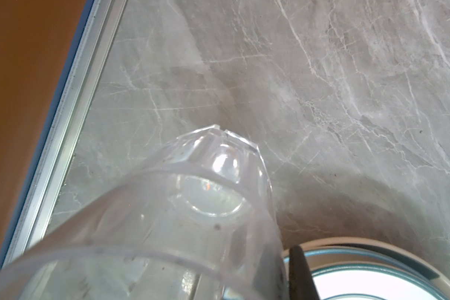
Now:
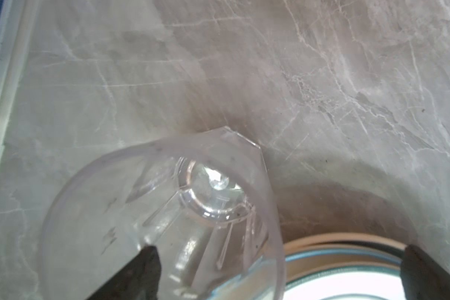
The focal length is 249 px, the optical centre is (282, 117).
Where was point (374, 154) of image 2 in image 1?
[378, 169]
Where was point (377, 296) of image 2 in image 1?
[380, 297]
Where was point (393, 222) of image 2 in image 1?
[397, 234]
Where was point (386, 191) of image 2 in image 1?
[390, 204]
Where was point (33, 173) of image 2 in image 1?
[93, 179]
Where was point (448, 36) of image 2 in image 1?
[439, 68]
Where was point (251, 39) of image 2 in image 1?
[272, 71]
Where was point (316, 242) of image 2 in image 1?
[325, 244]
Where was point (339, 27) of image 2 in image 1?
[344, 61]
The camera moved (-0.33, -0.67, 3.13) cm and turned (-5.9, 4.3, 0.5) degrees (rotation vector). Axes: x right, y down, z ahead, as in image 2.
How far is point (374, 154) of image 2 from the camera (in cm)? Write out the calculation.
Match in image 1: (378, 169)
Lens distortion: small
Corrected for the turn = (378, 169) rotated by (5.9, -4.3, -0.5) degrees = (356, 141)
Parallax in x = 356 − 374 = -18 px
Pixels from centre = 356 − 282 = 74 px
Depth = (focal length × move right − pixels from centre × move ahead) ÷ parallax = (249 × (-0.33) − 74 × 3.13) ÷ (-18) = (-82.17 − 231.62) ÷ (-18) = -313.79 ÷ (-18) = 17.4 cm
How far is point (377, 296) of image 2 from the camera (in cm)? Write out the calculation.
Match in image 1: (380, 297)
Lens distortion: small, but non-square pixels can throw off triangulation
Depth ≈ 14.7 cm
